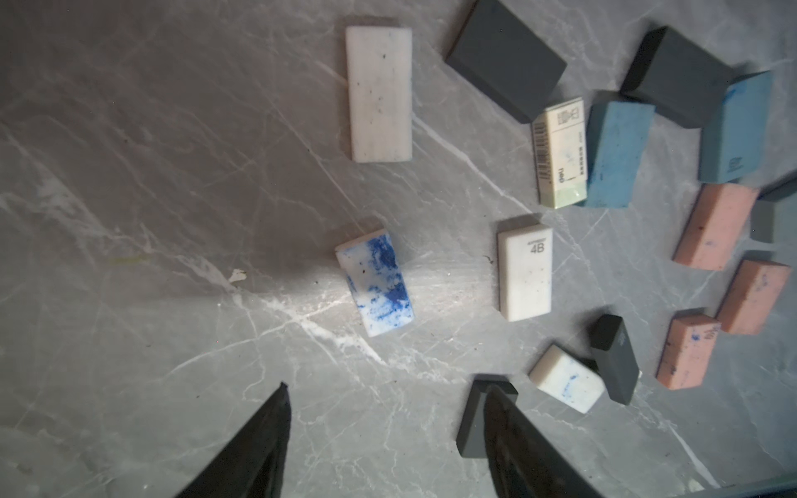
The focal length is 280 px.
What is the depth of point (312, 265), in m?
0.130
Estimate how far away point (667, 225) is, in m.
0.156
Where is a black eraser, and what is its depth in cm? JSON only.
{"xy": [618, 369], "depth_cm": 15.7}
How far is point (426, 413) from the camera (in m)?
0.165
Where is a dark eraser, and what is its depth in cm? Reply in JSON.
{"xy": [499, 56], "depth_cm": 10.9}
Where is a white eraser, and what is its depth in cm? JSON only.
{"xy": [377, 45], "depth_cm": 10.2}
